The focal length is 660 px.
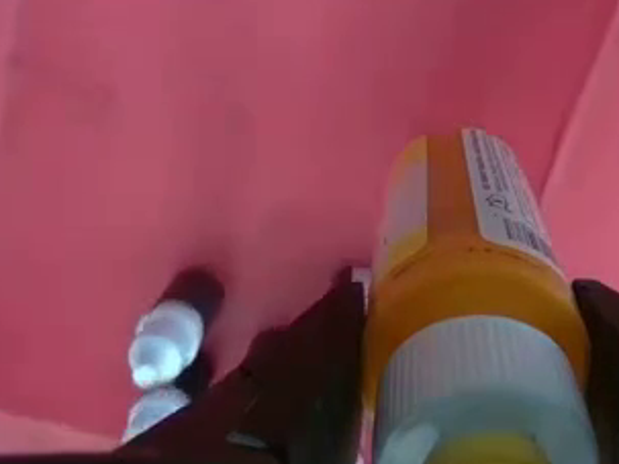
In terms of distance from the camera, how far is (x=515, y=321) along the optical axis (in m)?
0.082

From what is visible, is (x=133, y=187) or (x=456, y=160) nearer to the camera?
(x=456, y=160)

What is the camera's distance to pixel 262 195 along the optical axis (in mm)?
215

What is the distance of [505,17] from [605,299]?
0.396 feet

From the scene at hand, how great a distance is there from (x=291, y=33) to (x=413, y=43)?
3.6 cm

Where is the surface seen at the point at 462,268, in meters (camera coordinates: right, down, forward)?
(0.021, 0.005, 0.089)

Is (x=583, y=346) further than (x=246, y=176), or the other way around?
(x=246, y=176)

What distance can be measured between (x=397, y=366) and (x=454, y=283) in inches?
0.54

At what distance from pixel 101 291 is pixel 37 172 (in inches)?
1.68

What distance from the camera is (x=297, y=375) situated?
0.075 metres

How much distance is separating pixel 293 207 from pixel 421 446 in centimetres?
14.4

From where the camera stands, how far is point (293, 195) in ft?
0.700

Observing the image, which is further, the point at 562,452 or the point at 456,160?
the point at 456,160

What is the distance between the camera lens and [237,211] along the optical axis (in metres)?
0.217

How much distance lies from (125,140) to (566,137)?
0.136m

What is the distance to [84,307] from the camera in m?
0.235

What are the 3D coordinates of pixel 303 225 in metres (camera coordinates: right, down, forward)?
(-0.001, -0.002, 0.217)

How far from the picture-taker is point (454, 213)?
4.13 inches

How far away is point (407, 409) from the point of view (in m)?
0.077

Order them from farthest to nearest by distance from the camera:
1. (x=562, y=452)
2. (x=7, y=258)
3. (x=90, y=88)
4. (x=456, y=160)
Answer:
(x=7, y=258), (x=90, y=88), (x=456, y=160), (x=562, y=452)

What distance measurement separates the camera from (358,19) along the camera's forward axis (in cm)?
19.2

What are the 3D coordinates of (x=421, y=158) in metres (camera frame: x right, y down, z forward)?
(0.024, -0.016, 0.138)

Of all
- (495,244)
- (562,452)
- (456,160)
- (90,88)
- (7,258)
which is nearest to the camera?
(562,452)
